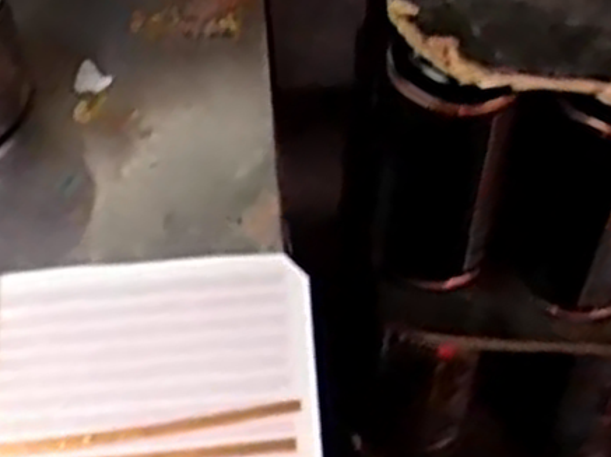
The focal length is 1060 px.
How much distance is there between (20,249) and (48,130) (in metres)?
0.136

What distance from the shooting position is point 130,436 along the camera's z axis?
0.516m

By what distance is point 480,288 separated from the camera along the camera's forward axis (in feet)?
2.242

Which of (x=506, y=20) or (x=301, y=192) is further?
(x=301, y=192)

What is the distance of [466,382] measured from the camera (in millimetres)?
790

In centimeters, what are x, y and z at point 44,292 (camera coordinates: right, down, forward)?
(-13.9, 3.4, 56.3)

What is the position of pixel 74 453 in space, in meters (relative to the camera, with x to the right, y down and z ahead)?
(-0.111, 0.108, 0.511)

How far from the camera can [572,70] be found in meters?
0.524

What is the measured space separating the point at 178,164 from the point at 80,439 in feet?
0.602

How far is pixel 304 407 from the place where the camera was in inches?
20.45

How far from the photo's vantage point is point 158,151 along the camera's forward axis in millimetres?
640

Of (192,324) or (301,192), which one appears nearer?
(192,324)

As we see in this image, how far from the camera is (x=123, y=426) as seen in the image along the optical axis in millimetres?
520

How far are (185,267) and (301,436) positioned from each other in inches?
4.44

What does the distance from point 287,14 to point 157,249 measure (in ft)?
2.922

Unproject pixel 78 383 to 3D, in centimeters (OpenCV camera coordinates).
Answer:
(-11.4, 7.8, 53.4)

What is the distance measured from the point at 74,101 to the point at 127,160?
0.278 ft

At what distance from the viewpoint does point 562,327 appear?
676mm

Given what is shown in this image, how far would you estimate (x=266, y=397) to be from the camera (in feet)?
1.721

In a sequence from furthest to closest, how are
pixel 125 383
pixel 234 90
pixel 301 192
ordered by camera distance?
pixel 301 192
pixel 234 90
pixel 125 383

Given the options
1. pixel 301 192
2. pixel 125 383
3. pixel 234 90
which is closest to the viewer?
pixel 125 383

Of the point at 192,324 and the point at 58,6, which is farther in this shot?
the point at 58,6
